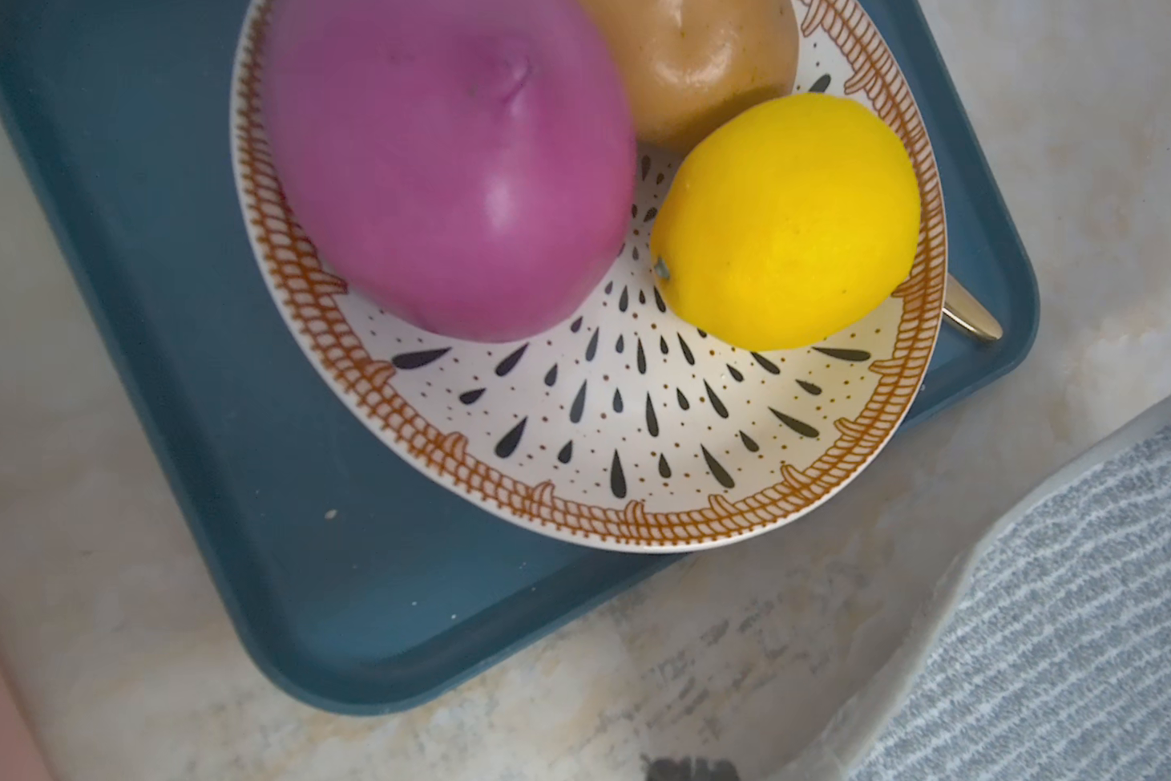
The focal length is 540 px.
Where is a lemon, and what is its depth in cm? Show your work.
Position in the image: (788, 227)
Opposite edges: (662, 294), (909, 155)
Apparent size = √((909 - 662)² + (294 - 155)²) = 283 px
Actual size ≈ 7.9 cm
Distance = focal length × actual size / apparent size = 540 × 7.9 / 283 = 15.1 cm
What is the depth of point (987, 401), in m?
0.234
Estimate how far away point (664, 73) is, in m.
0.142
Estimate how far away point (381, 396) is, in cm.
13.0
